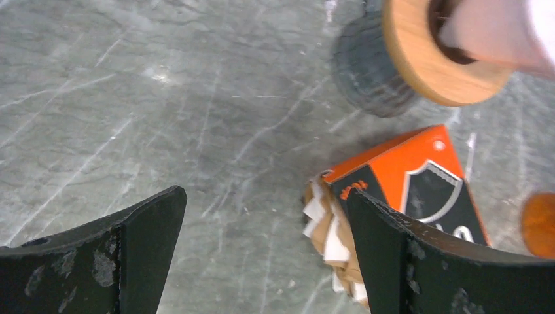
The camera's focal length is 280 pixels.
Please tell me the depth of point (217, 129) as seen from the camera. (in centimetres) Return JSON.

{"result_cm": 25.8}

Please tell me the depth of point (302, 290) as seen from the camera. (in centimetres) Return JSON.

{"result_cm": 26.8}

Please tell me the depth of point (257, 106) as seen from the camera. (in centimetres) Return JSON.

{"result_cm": 27.1}

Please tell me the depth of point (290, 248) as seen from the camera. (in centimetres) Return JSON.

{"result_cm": 26.9}

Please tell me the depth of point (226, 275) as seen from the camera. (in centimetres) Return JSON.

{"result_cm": 24.9}

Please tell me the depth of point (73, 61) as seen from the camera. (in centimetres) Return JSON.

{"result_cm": 22.8}

